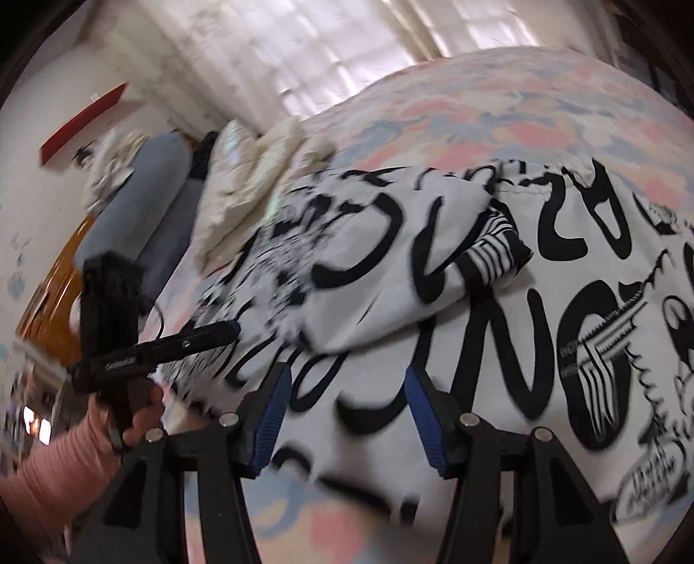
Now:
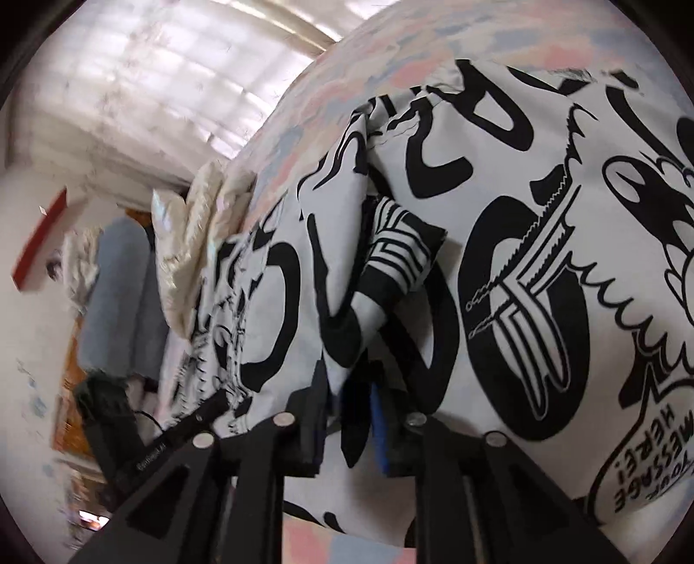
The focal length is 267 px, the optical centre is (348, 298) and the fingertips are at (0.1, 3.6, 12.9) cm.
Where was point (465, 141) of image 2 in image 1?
[585, 228]
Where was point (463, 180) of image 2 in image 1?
[578, 257]
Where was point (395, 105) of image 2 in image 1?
[528, 167]
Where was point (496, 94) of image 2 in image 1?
[614, 205]
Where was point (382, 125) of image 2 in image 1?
[512, 176]
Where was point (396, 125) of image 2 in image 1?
[528, 184]
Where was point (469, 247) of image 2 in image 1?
[569, 309]
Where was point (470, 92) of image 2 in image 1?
[595, 191]
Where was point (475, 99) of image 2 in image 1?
[598, 199]
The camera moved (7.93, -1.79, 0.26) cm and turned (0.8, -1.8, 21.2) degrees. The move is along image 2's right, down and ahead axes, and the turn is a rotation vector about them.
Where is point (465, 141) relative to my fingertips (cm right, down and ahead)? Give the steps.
In image 1: (585, 228)
Lens distortion: too large to triangulate
Depth by eye ≈ 13.2 cm
Right of the camera ≈ 7.2 cm
Down from the camera ≈ -9.7 cm
Offset = (right, down, depth) − fingertips = (7.2, -9.7, 13.2) − (0.1, 3.6, 12.9) = (7.1, -13.3, 0.3) cm
Is that point where the fingertips would close? no
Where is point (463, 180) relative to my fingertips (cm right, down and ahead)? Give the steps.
In image 1: (578, 257)
Lens distortion: too large to triangulate
Depth by eye ≈ 12.7 cm
Right of the camera ≈ 6.4 cm
Down from the camera ≈ -6.5 cm
Offset = (right, down, depth) − fingertips = (6.4, -6.5, 12.7) − (0.1, 3.6, 12.9) = (6.3, -10.1, -0.2) cm
Is that point where the fingertips would close? no
